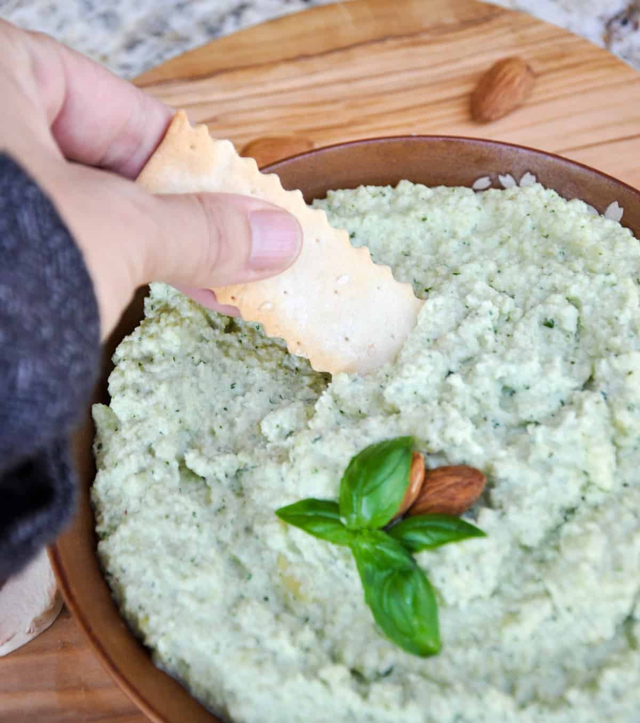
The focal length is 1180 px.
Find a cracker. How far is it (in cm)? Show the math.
Position in the image: (318, 280)
Edge pixels: (166, 134), (392, 358)
Size in pixels = sqrt((392 - 166)^2 + (358 - 134)^2) = 318 px
Actual size ≈ 7.6 cm
Depth = focal length * actual size / size in pixels = 1180 * 7.6 / 318 = 28.2 cm
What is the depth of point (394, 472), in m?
0.24
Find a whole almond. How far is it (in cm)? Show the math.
Position in the image: (276, 148)
Edge pixels: (240, 154), (312, 143)
Size in pixels = sqrt((312 - 240)^2 + (154 - 143)^2) = 73 px
Actual size ≈ 2.2 cm
Depth = focal length * actual size / size in pixels = 1180 * 2.2 / 73 = 35.6 cm
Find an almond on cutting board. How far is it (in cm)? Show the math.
Position in the image: (502, 89)
Edge pixels: (473, 119), (526, 64)
Size in pixels = sqrt((526 - 473)^2 + (119 - 64)^2) = 76 px
Actual size ≈ 2.3 cm
Depth = focal length * actual size / size in pixels = 1180 * 2.3 / 76 = 35.7 cm
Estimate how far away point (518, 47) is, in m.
0.36
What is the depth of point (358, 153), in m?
0.32
